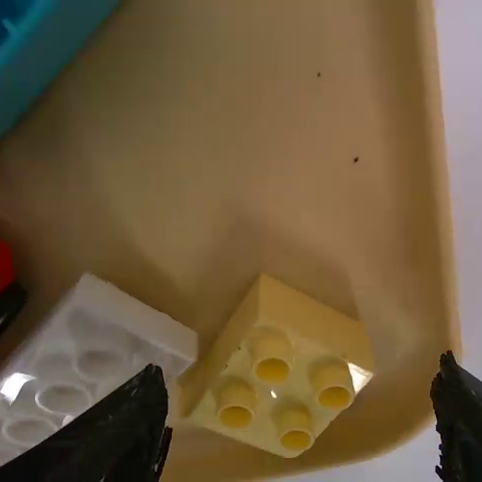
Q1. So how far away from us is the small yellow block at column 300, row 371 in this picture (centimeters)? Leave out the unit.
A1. 9.3

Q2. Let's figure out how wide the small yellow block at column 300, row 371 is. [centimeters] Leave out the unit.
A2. 3.6

